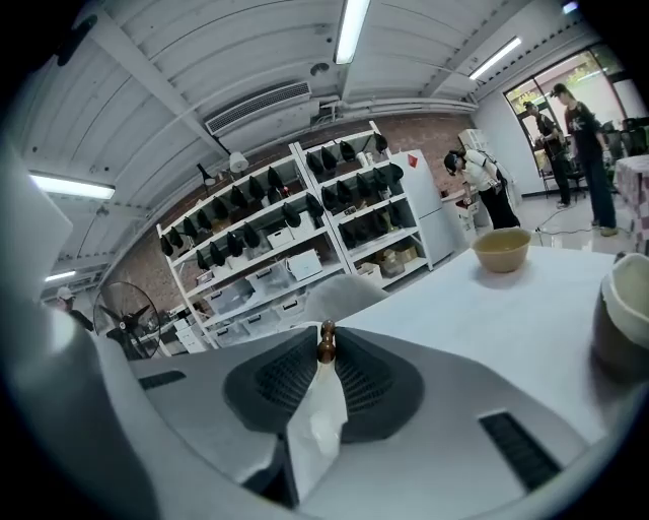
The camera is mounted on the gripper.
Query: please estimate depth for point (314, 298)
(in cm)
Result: approx. 64.1 cm
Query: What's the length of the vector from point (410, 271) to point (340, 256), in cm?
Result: approx. 98.4 cm
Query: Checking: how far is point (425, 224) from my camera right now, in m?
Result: approx. 1.849 m
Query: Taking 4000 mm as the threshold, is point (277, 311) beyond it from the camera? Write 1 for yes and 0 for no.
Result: 0
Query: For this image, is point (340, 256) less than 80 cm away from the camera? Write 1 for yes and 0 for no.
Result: 0
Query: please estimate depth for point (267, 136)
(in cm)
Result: approx. 191.6 cm
